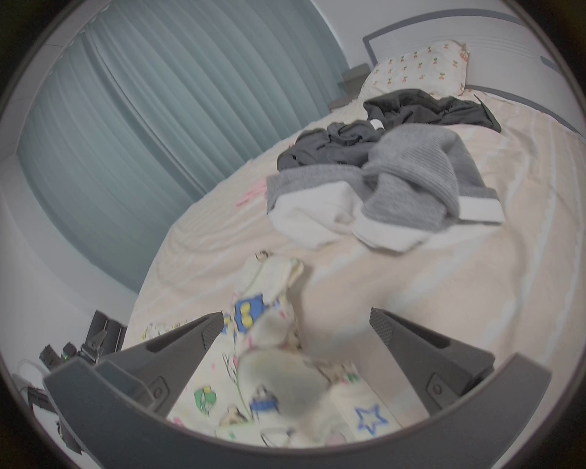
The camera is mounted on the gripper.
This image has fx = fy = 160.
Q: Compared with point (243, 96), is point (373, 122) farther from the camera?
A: No
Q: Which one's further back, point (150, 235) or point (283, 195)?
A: Point (150, 235)
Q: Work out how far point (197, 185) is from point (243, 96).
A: ~77.6 cm
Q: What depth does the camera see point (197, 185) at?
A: ~112.3 cm
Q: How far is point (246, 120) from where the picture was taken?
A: ~100.4 cm
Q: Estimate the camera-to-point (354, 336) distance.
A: ~12.3 cm
